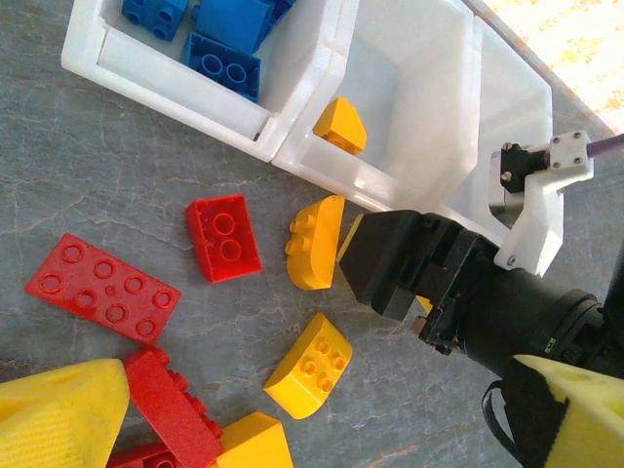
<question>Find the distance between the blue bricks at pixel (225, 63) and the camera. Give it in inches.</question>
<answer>About 9.8 inches.</answer>
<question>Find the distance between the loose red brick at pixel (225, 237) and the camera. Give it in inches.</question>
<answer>About 8.8 inches.</answer>
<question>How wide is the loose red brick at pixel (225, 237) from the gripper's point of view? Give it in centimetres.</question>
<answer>roughly 3.5 centimetres</answer>
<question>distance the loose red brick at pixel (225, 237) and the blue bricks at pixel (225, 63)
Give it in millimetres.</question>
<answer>Estimated: 115 millimetres.</answer>
